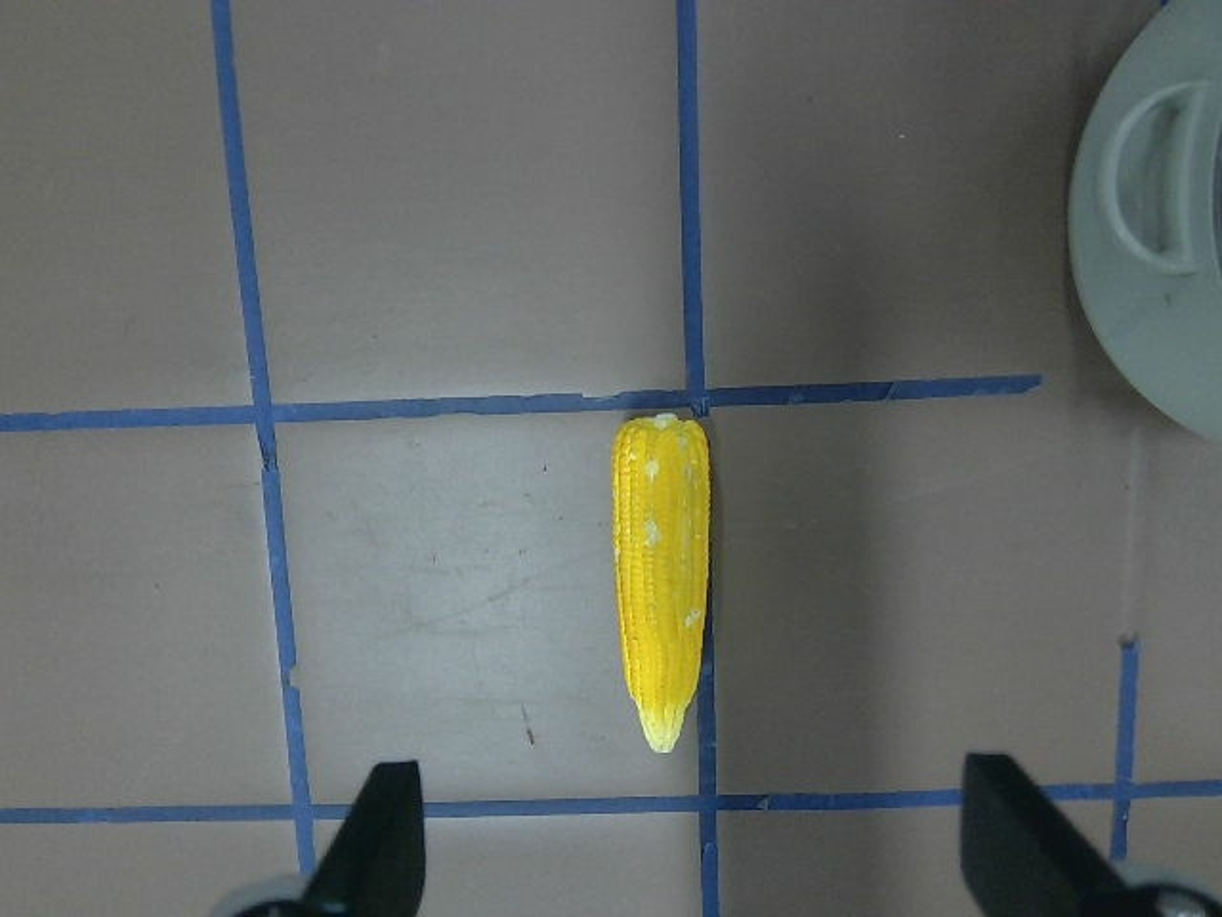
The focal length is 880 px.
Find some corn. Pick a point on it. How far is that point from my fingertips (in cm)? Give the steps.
Where the fingertips would meet: pixel (684, 778), depth ≈ 16.0 cm
Corn: pixel (659, 463), depth ≈ 43.2 cm
Forward = object depth - fingertip depth = 43.2 - 16.0 = 27.2 cm
Right of the fingertips ≈ 0.8 cm
Down from the fingertips ≈ -5.5 cm
Straight-line distance = sqrt(forward^2 + right^2 + down^2) = sqrt(27.2^2 + 0.8^2 + (-5.5)^2) = 27.8 cm
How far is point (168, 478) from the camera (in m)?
0.492
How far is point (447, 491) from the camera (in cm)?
49.0
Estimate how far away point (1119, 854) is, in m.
0.516
